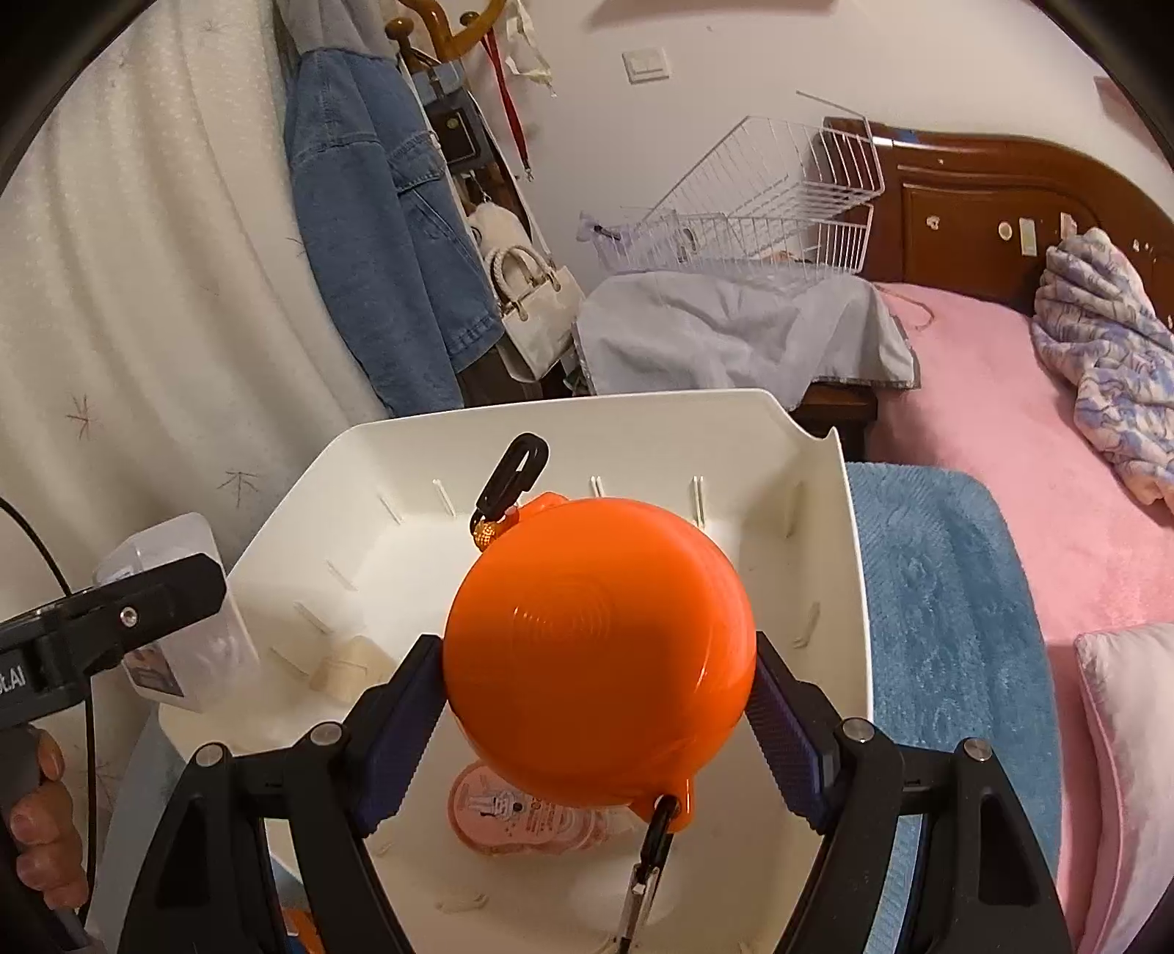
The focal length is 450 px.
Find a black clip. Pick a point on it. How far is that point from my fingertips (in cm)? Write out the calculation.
Where the fingertips would meet: pixel (598, 641), depth ≈ 12.9 cm
Black clip: pixel (514, 470), depth ≈ 12.9 cm
Forward = object depth - fingertip depth = 12.9 - 12.9 = 0.0 cm
Right of the fingertips ≈ -2.4 cm
Down from the fingertips ≈ -5.0 cm
Distance = √(forward² + right² + down²) = √(0.0² + (-2.4)² + (-5.0)²) = 5.5 cm
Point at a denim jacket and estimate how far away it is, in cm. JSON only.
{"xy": [366, 220], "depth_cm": 45.3}
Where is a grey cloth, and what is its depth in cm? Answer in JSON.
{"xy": [733, 329], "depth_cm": 63.8}
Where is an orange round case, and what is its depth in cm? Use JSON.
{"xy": [599, 645], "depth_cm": 8.9}
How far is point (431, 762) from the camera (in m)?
0.19
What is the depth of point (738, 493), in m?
0.24
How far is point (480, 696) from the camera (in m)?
0.09
